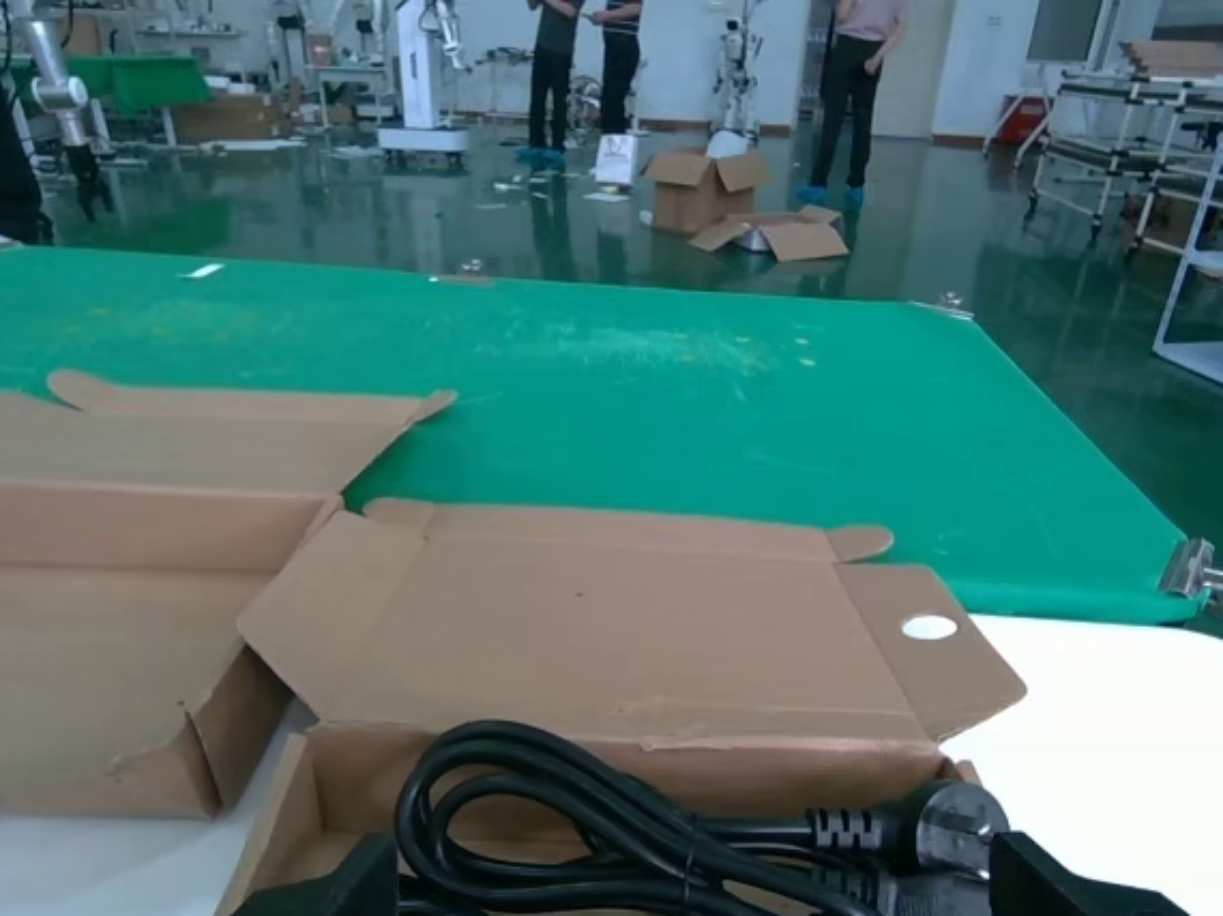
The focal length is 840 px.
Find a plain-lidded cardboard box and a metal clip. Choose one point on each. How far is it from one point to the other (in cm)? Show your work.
Plain-lidded cardboard box: at (704, 187), depth ≈ 367.6 cm
Metal clip: at (1189, 573), depth ≈ 47.5 cm
Difference across the image ≈ 148.4 cm
Depth difference = 367.6 - 47.5 = 320.1 cm
Distance = √(difference across the image² + depth difference²) = √(148.4² + 320.1²) = 352.8 cm
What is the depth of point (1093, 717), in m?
0.40
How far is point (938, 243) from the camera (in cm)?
399.1
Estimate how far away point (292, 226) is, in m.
3.93
